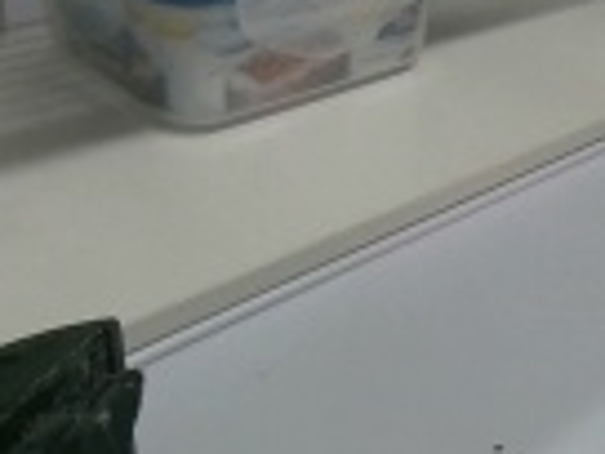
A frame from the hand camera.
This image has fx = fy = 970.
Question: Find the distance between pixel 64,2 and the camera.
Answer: 33.1 cm

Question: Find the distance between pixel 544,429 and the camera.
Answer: 24.0 cm

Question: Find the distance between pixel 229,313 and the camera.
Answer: 26.6 cm

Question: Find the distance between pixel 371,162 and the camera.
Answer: 31.6 cm

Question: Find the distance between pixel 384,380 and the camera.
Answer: 25.3 cm

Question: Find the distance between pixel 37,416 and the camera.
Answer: 8.2 cm

